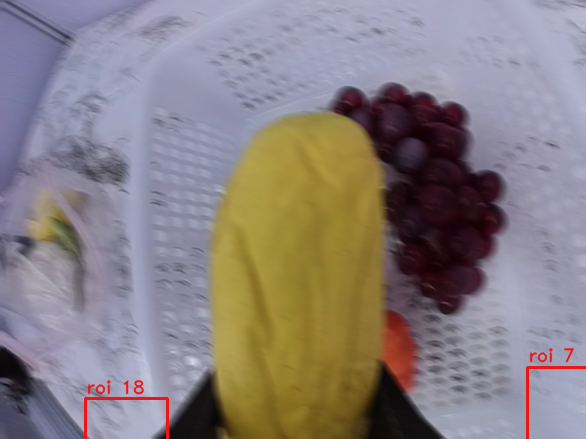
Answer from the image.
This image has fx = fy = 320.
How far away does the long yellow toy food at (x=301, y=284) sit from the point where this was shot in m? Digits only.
0.067
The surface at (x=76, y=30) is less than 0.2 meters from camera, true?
no
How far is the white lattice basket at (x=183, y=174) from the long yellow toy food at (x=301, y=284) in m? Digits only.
0.177
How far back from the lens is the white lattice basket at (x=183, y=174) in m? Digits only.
0.220
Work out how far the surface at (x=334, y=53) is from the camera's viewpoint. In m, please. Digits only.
0.219
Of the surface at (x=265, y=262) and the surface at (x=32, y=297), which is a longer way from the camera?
surface at (x=32, y=297)
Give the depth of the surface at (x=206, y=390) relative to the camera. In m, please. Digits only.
0.070
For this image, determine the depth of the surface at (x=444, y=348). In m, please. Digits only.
0.193
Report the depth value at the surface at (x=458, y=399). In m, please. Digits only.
0.181
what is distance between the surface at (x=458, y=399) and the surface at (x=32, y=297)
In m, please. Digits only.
0.484
